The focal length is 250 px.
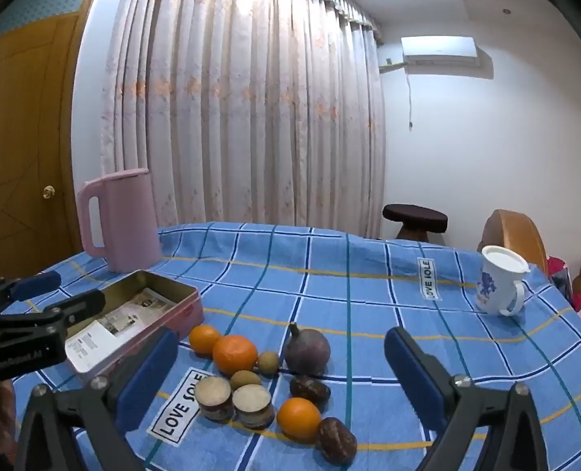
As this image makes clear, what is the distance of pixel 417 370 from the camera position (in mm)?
72

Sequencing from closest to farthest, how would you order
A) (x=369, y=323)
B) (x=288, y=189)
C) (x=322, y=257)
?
(x=369, y=323)
(x=322, y=257)
(x=288, y=189)

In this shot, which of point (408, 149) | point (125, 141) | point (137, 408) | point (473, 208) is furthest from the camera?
point (408, 149)

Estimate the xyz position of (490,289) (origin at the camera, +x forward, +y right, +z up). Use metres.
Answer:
(0.306, 0.333, -0.079)

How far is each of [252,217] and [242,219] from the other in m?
0.074

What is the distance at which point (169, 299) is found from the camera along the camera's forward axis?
13.98 inches

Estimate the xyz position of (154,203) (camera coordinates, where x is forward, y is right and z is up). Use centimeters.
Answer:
(104.3, -63.4, 16.3)

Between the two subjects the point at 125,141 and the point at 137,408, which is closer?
the point at 137,408

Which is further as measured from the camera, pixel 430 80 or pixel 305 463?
pixel 430 80

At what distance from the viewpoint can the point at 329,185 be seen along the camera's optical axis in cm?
189.9

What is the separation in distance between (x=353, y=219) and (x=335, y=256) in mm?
1893

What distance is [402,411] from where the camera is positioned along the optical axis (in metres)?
0.174

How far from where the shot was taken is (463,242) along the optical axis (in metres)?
2.095

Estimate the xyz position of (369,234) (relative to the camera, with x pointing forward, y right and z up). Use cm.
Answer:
(254.9, 83.9, 1.6)

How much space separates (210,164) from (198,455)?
127.6cm

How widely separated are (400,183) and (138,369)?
8.985ft

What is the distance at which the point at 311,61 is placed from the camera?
1.481 m

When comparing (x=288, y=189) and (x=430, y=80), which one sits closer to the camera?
(x=288, y=189)

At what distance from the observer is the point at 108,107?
725 mm

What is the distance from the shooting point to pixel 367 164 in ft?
7.352

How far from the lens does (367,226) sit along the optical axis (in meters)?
2.496

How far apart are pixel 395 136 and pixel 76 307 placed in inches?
109.32

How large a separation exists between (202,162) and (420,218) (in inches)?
66.16
